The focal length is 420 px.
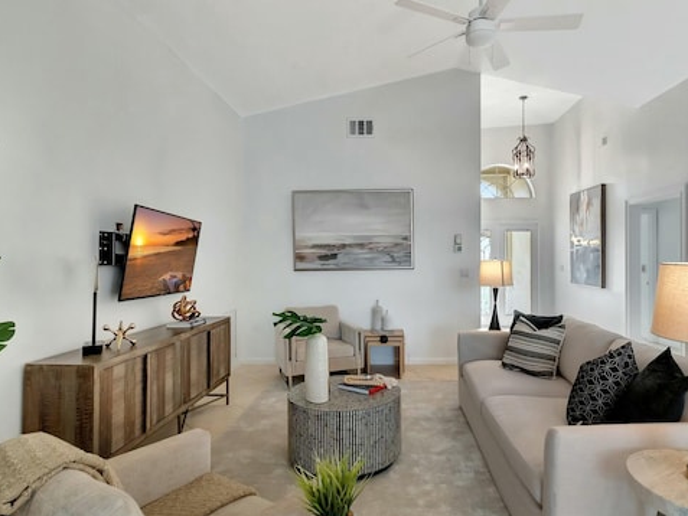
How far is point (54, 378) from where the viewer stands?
2261 mm

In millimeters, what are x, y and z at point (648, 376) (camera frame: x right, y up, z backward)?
(1351, -528, -1722)

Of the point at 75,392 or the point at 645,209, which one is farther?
the point at 645,209

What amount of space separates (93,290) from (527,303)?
268 inches

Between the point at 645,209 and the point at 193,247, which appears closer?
the point at 193,247

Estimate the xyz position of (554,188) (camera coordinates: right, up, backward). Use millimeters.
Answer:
(3795, 1256, -7173)

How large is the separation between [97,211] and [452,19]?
256cm

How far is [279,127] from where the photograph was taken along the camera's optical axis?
547 cm

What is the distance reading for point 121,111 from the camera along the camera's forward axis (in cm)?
317

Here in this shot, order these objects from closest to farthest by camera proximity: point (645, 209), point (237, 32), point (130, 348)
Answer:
point (130, 348) < point (237, 32) < point (645, 209)

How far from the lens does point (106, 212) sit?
3.00m

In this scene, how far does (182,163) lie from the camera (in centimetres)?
402

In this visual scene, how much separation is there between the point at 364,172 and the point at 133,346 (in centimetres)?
346

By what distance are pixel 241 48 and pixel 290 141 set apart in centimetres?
157

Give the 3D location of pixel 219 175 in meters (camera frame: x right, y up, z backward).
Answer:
(-1.33, 0.91, -4.79)

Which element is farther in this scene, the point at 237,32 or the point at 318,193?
the point at 318,193

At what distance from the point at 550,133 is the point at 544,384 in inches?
239

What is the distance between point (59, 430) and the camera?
223 cm

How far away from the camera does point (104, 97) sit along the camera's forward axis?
117 inches

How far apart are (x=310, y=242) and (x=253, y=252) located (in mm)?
749

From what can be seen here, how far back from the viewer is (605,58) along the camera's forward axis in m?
3.79

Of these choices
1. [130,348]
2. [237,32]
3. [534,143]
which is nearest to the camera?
[130,348]

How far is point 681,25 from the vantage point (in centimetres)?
312
